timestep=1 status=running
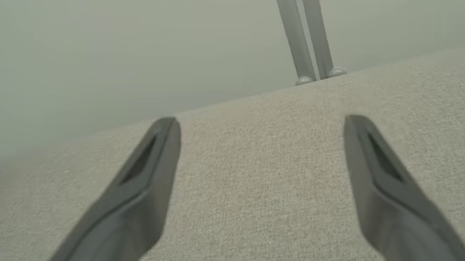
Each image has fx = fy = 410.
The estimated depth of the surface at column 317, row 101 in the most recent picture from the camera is 18.6 inches.
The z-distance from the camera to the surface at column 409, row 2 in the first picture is 29.4 inches.
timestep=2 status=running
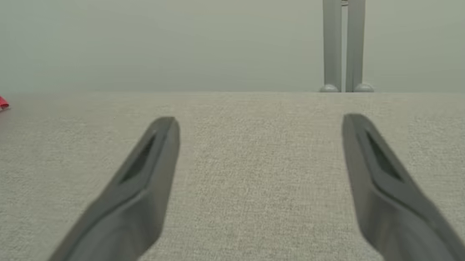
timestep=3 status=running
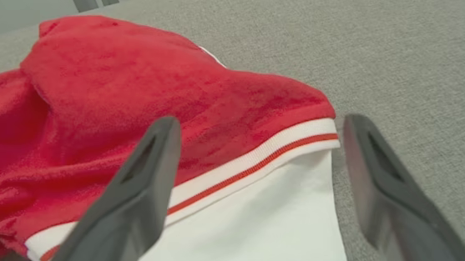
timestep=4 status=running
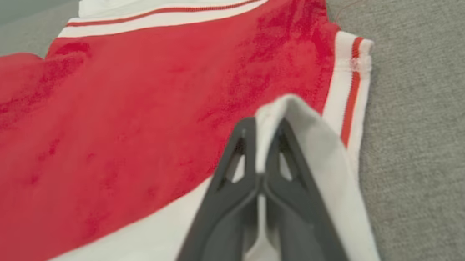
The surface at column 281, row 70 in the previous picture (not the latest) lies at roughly 11.6 inches from the camera.
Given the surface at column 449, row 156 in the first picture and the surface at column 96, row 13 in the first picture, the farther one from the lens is the surface at column 96, row 13 in the first picture.
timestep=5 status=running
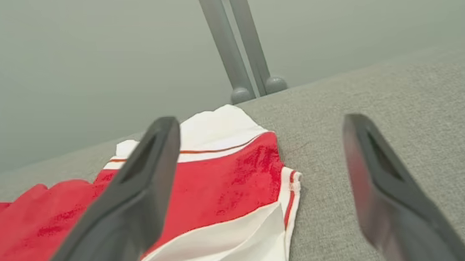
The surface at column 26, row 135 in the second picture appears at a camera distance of 19.1 inches.
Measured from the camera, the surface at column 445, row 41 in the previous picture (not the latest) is 6.8 inches away.
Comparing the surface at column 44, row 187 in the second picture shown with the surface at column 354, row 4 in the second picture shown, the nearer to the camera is the surface at column 44, row 187 in the second picture shown.
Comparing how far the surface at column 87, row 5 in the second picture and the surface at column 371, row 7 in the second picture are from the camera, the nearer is the surface at column 371, row 7 in the second picture.
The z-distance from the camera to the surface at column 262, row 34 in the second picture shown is 32.2 inches.
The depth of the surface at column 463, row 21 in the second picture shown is 27.9 inches.
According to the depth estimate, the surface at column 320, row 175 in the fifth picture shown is 12.0 inches from the camera.
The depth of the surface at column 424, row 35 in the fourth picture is 7.0 inches.
